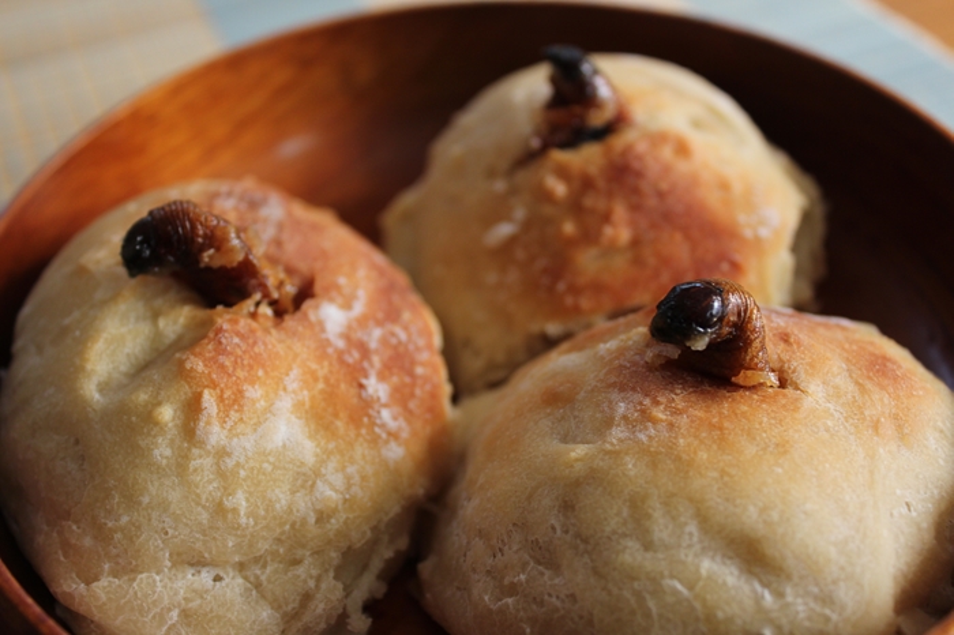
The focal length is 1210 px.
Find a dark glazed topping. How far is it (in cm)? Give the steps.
Pixel: (203, 256)
Endpoints: (132, 226), (293, 296)
Apparent span = √((293 - 132)² + (296 - 226)²) = 176 px
Physical span ≈ 2.6 cm
Distance = focal length × physical span / apparent span = 1210 × 2.6 / 176 = 17.9 cm
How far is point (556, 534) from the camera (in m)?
0.16
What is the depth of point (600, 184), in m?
0.21
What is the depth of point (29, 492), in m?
0.18
